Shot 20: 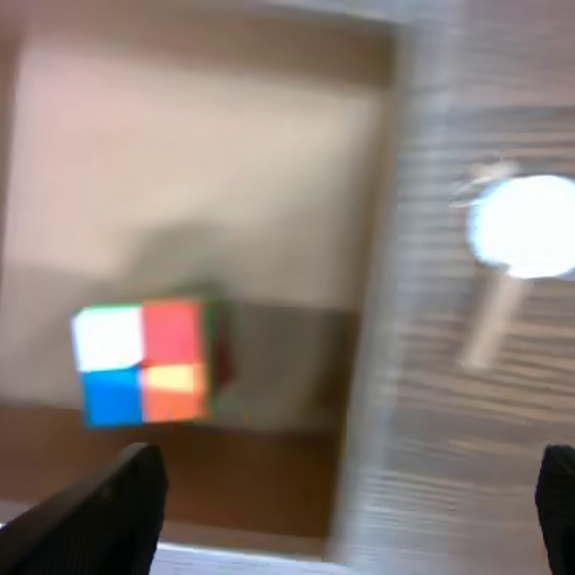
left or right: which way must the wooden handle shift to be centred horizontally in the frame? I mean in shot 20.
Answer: Left
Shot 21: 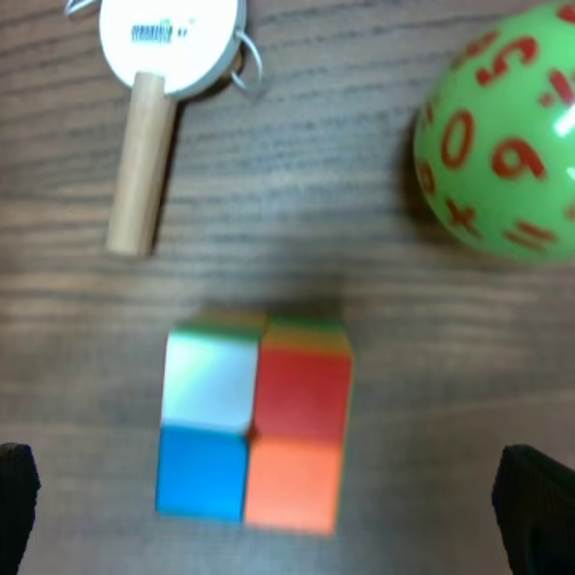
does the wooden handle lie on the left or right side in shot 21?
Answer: Left
